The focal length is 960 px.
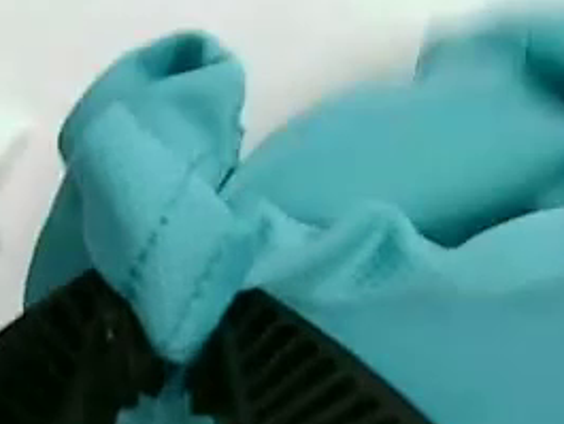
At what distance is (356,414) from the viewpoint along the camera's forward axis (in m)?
0.105

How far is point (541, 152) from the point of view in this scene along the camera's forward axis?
28.3 cm

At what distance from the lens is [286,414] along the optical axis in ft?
0.348

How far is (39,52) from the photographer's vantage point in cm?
39.7

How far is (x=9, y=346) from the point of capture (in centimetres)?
11.0

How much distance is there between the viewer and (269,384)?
111 mm

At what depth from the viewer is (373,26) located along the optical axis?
1.258 ft

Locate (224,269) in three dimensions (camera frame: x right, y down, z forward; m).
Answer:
(-0.008, 0.008, 0.131)

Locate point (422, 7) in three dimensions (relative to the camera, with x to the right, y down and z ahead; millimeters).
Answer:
(56, -81, 383)

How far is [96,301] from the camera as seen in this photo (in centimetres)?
12.1

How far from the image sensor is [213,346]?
12.6 cm
